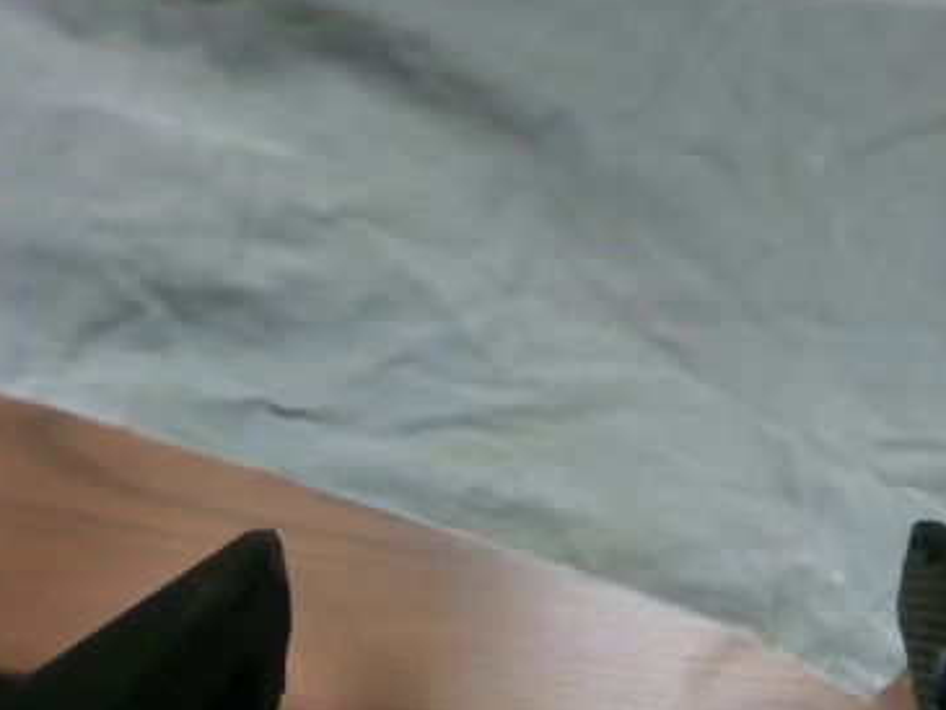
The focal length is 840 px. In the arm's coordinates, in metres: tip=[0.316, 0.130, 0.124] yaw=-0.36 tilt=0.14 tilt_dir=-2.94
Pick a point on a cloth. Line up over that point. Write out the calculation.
Cloth: at (644, 190)
Where the gripper would land: (657, 164)
Error right in the picture ~ -0.003 m
Error up in the picture ~ -0.007 m
Picture right, in the arm's axes = (cos(yaw), sin(yaw)) = (cos(-0.36), sin(-0.36)) = (0.936, -0.352)
Picture up, in the arm's axes = (-sin(yaw), cos(yaw)) = (0.352, 0.936)
Move = error right * picture right + error up * picture up = -0.003 * (0.936, -0.352) + (-0.007) * (0.352, 0.936) = (-0.005, -0.005) m
Target = tip + move = (0.316, 0.130) + (-0.005, -0.005) = (0.311, 0.125) m
Length of the move = sqrt((-0.005)**2 + (-0.005)**2) = 0.007 m
Lined up already (within 0.02 m)? 0.007 < 0.02, so yes
